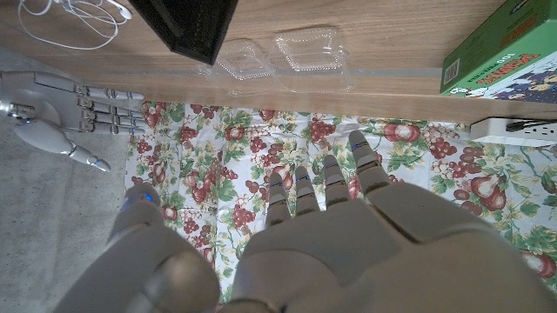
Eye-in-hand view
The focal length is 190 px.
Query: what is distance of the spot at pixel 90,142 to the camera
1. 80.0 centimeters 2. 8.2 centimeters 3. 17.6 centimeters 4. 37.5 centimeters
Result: 1
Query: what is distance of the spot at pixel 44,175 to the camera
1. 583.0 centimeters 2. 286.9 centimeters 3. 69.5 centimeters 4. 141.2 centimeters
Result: 3
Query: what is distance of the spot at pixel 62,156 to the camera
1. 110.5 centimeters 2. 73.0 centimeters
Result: 2
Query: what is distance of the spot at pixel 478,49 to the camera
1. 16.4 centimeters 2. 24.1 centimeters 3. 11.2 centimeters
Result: 2
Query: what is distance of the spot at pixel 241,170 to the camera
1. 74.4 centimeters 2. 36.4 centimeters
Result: 1
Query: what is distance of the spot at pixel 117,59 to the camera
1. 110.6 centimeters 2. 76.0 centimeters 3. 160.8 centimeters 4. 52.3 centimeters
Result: 4
